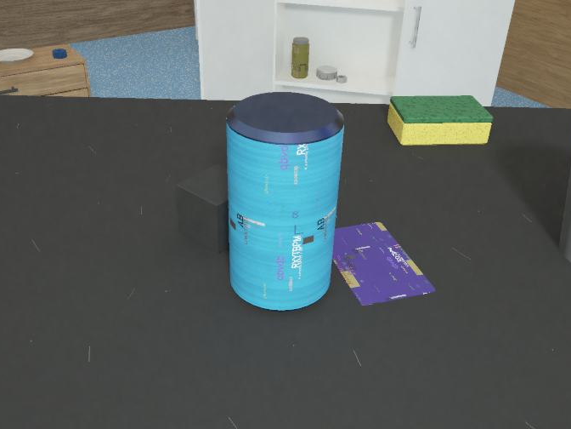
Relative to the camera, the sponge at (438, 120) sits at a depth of 22 in.
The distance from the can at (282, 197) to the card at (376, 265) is 5 in.
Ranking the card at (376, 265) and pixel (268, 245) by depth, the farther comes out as the card at (376, 265).
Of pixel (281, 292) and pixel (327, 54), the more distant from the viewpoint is pixel (327, 54).
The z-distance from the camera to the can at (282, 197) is 13 in.
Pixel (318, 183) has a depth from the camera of 13 in.
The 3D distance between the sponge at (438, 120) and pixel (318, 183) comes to 11 in.
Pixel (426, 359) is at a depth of 13 in.
